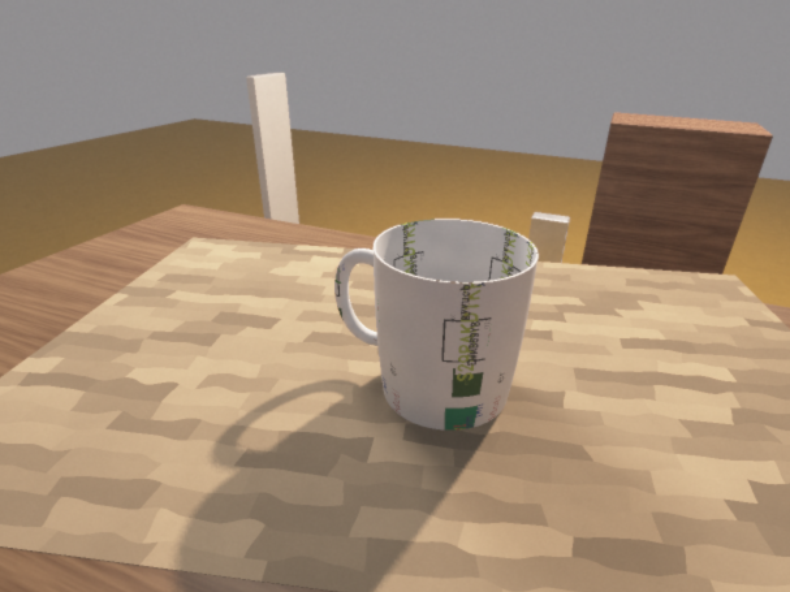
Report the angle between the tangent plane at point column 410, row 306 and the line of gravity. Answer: Approx. 1°
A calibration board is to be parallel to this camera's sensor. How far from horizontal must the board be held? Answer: Approx. 62°
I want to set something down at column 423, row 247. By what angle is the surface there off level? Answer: Approx. 89°
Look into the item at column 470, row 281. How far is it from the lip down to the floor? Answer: Approx. 10.3 centimeters
